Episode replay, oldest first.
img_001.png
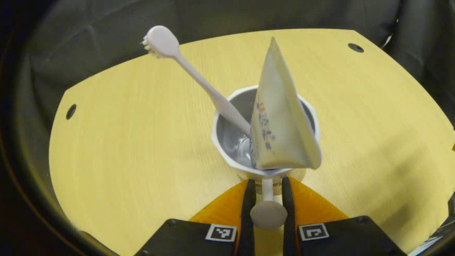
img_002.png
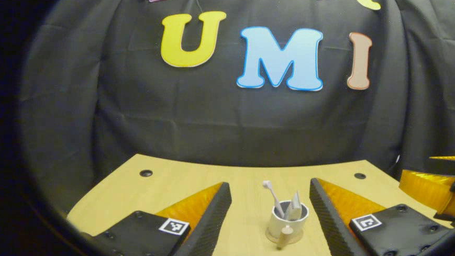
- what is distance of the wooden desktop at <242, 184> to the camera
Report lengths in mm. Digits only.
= 561
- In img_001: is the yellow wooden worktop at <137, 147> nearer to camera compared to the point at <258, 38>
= yep
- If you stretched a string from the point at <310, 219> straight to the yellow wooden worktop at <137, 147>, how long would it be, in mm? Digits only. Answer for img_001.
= 240
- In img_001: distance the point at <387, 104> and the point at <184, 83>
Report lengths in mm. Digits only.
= 387
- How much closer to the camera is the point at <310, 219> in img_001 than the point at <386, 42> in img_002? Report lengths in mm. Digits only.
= 306
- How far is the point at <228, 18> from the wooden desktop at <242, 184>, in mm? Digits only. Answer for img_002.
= 718
